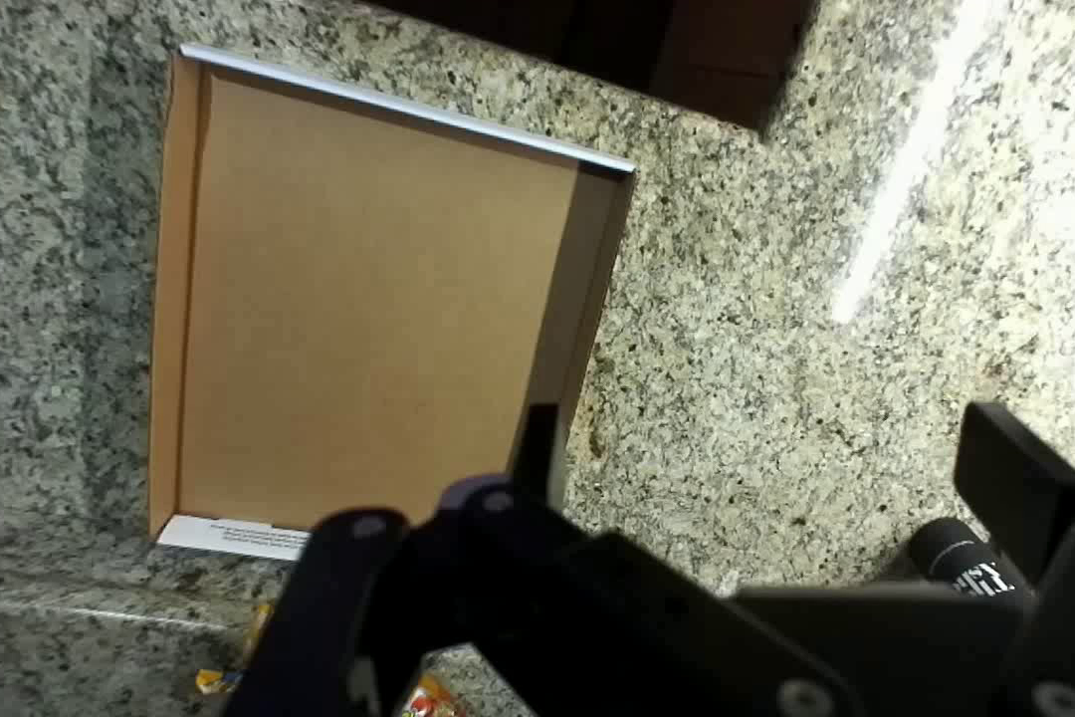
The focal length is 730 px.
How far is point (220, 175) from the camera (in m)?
0.548
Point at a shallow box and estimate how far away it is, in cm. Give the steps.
Pixel: (377, 298)
Opposite edges: (156, 288), (580, 385)
Span in pixels = √((580 − 156)² + (385 − 288)²) = 435 px
Real span ≈ 33.1 cm
Depth = focal length × real span ÷ span in pixels = 730 × 33.1 ÷ 435 = 55.5 cm
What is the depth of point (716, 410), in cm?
69.6
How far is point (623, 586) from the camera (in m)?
0.088
